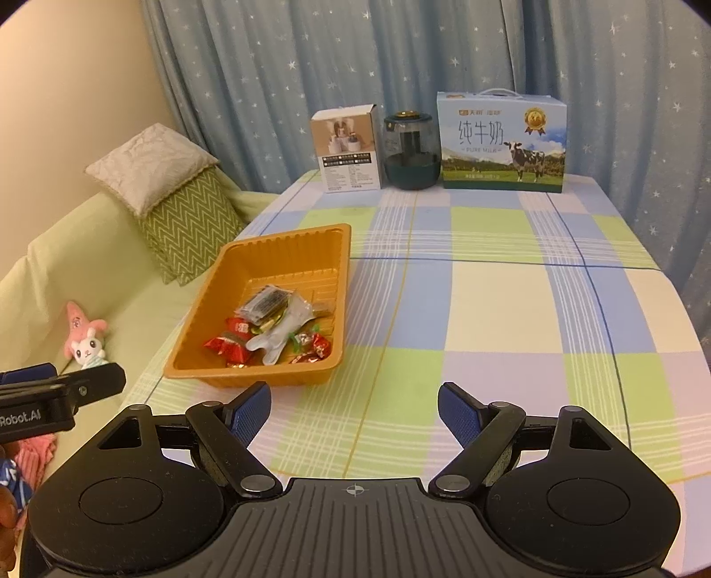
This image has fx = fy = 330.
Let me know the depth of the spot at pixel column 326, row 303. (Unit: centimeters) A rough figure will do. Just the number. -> 47
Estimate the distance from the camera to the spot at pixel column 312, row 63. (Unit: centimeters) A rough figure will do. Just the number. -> 89
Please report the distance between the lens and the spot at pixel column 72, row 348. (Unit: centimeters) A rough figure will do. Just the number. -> 92
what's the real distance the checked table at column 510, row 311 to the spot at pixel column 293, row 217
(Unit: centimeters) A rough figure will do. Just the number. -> 48
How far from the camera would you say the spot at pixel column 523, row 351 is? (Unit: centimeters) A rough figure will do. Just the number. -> 35
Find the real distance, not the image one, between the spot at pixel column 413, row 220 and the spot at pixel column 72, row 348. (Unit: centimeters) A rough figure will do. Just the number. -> 126
